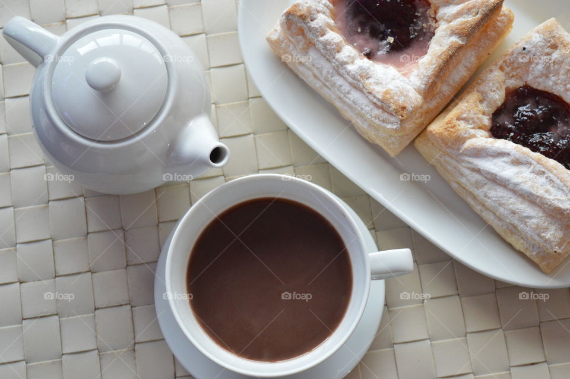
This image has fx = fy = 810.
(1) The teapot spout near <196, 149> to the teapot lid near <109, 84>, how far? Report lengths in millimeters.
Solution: 57
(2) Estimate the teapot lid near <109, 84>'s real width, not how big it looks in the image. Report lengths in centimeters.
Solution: 6.0
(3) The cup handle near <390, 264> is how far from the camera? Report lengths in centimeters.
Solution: 41.5
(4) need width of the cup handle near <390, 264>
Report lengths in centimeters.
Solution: 1.4
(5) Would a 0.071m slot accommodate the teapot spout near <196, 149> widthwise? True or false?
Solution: True
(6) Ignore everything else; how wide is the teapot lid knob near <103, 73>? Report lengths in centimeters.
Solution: 1.7
